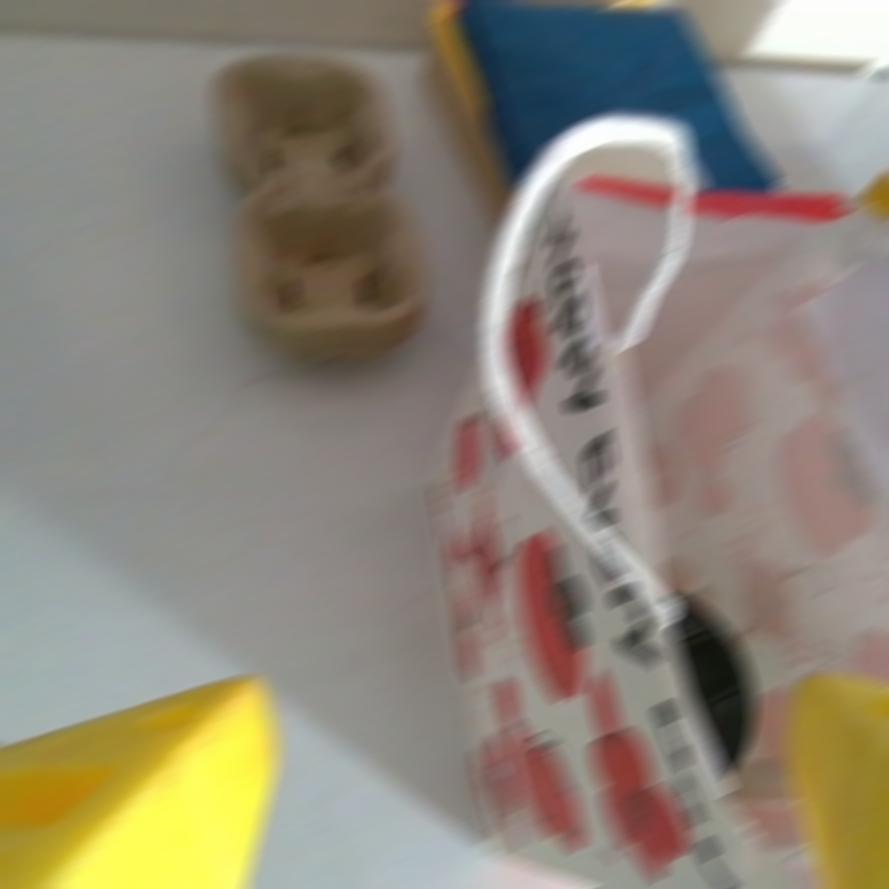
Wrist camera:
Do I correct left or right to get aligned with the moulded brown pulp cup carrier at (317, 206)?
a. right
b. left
b
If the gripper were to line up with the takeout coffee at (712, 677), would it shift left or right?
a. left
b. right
b
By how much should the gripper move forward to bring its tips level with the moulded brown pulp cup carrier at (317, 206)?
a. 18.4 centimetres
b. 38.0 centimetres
b
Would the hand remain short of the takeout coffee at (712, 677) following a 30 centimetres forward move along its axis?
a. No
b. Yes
a
